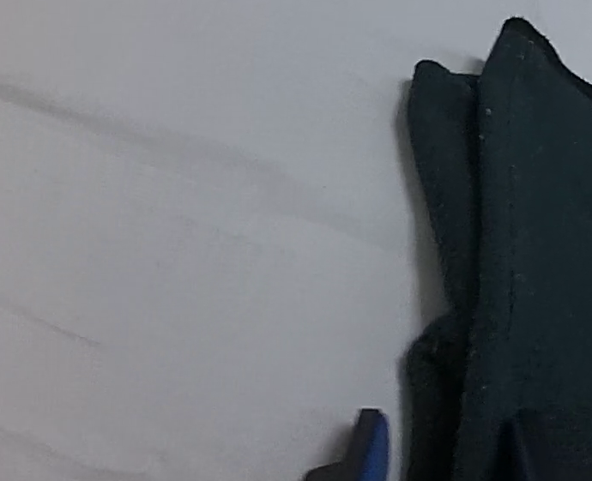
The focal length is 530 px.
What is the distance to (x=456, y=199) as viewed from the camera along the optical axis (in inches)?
6.68

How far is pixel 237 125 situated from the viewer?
0.188 m

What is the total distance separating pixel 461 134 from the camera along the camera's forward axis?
191 millimetres

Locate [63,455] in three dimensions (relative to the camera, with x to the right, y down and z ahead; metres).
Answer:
(-0.058, 0.048, 0.110)

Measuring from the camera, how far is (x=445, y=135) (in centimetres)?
19.1

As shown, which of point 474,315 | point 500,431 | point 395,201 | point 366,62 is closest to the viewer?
point 500,431

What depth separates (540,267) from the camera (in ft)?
0.490

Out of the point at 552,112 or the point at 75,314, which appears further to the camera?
the point at 552,112

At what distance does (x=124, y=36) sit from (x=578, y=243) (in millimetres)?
198

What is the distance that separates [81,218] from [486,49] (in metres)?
0.237

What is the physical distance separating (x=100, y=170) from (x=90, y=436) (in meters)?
0.084

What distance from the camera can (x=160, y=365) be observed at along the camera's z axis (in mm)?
129

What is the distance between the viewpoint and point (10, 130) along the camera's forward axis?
0.540 feet

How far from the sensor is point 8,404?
0.114 m

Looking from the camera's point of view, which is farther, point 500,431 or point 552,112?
point 552,112

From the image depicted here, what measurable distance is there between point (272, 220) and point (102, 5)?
0.480ft

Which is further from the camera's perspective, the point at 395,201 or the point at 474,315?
the point at 395,201

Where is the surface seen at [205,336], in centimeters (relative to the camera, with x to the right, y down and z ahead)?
(-2.5, 2.5, 13.7)

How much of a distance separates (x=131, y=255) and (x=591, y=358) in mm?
137

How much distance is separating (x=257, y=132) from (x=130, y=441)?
0.376ft

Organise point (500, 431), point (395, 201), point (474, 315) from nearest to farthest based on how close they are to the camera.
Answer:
point (500, 431), point (474, 315), point (395, 201)

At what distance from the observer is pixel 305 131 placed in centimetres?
19.4

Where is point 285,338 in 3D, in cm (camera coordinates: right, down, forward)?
(-0.3, 2.6, 14.2)
